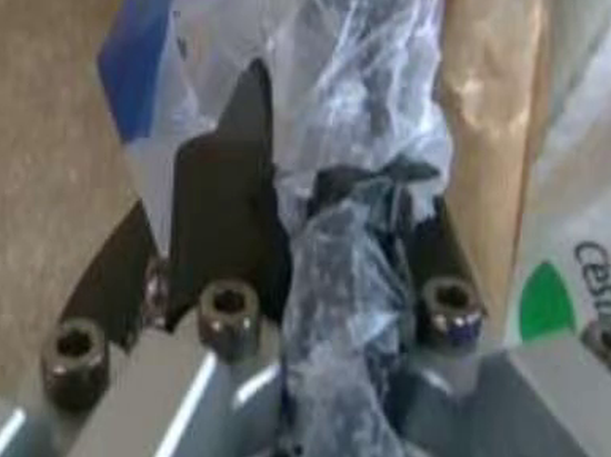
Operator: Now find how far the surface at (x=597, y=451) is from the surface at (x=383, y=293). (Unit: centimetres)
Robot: 3.3 centimetres
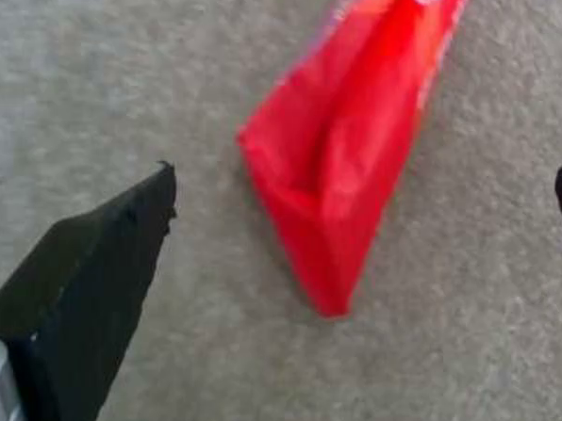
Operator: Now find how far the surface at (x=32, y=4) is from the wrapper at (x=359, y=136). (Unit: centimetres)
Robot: 18.2 centimetres
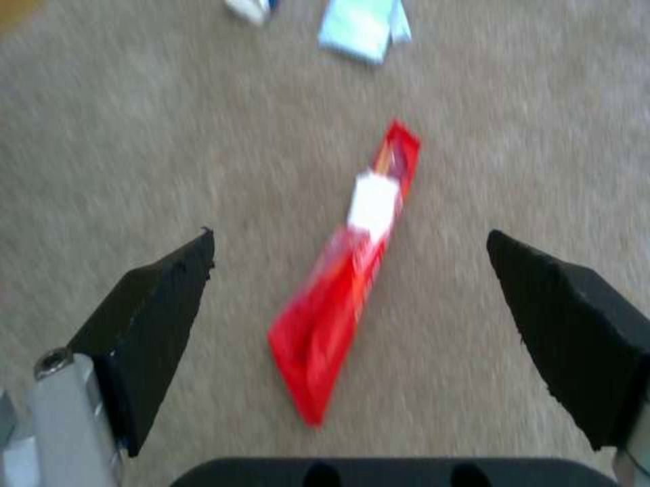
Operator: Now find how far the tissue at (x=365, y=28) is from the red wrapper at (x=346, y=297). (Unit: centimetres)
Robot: 25.2 centimetres
